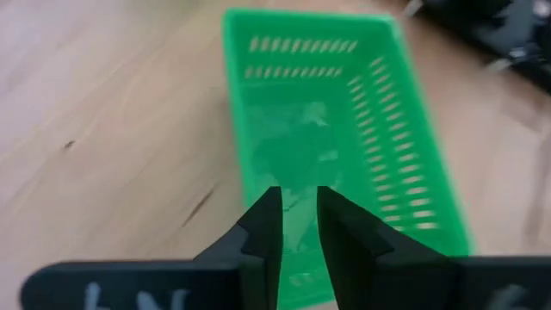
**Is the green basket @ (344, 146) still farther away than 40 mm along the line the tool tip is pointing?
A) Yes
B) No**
A

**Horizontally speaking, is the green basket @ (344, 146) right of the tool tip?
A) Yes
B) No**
A

